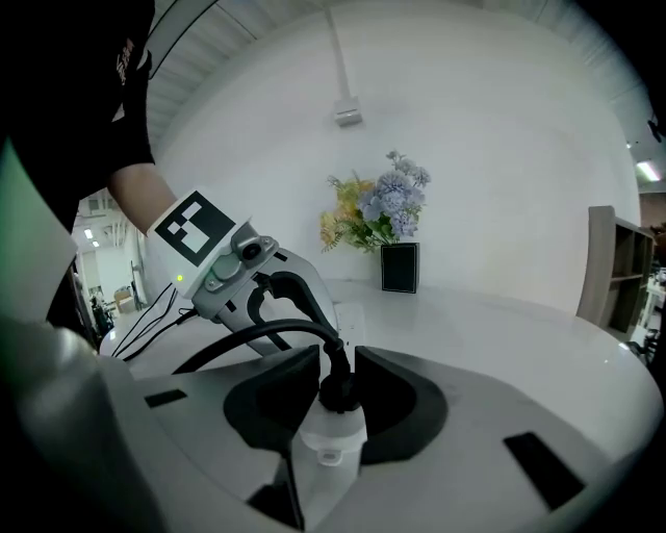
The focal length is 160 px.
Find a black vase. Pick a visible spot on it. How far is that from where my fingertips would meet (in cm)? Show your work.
Where the fingertips would meet: pixel (325, 339), depth ≈ 10.7 cm
Black vase: pixel (398, 268), depth ≈ 37.3 cm
Ahead = object depth - fingertip depth = 37.3 - 10.7 = 26.6 cm
Right of the fingertips ≈ 16.4 cm
Down from the fingertips ≈ -4.6 cm
Straight-line distance = √(ahead² + right² + down²) = √(26.6² + 16.4² + (-4.6)²) = 31.6 cm
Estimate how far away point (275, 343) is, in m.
0.14
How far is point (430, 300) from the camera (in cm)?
32.9
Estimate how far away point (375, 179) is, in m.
0.45
